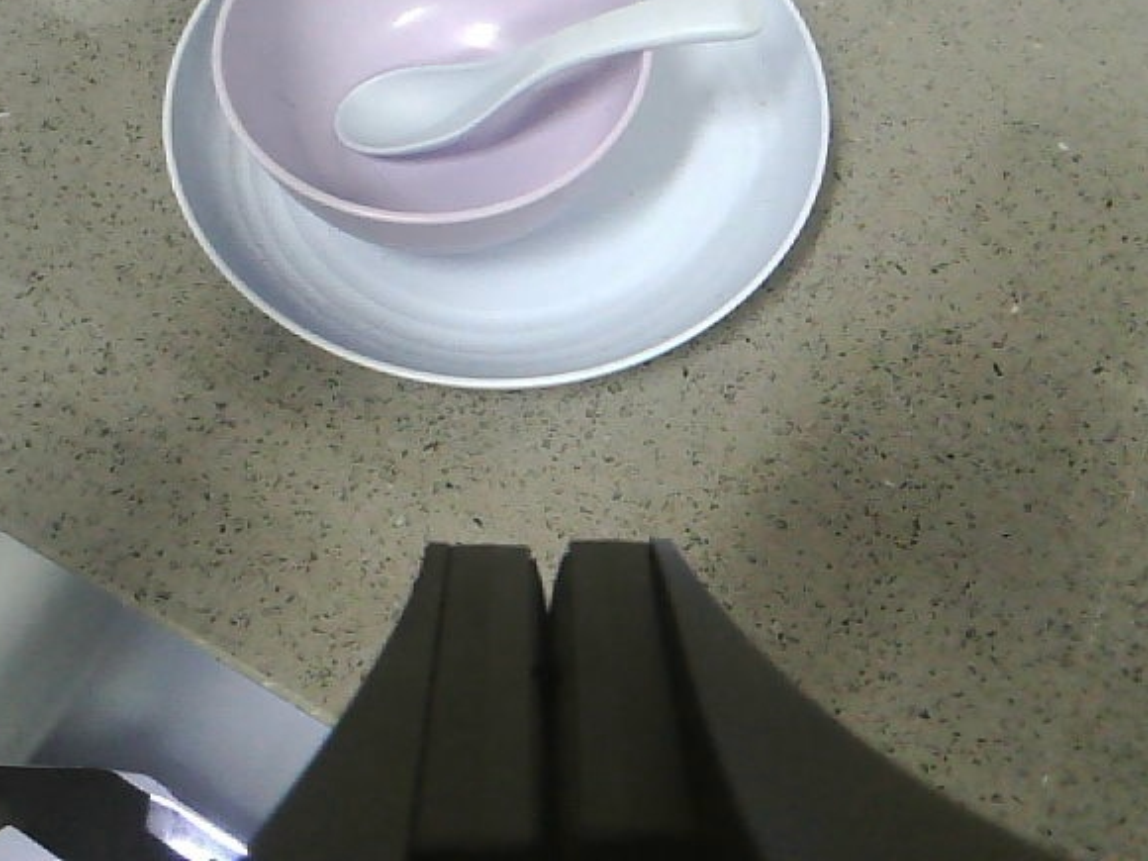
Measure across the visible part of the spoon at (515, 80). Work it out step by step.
Actual span ≈ 15.3 cm
Edge pixels: (335, 130), (761, 14)
Span in pixels = √((761 - 335)² + (130 - 14)²) = 442 px
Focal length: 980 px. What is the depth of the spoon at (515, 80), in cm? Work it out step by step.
Depth = focal length · actual span / span in pixels = 980 · 15.3 / 442 = 33.9 cm
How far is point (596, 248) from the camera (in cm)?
33.7
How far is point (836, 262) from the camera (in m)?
0.343
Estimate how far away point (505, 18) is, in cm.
36.1
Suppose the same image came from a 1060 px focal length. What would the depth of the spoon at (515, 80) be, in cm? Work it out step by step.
Depth = focal length · actual span / span in pixels = 1060 · 15.3 / 442 = 36.7 cm
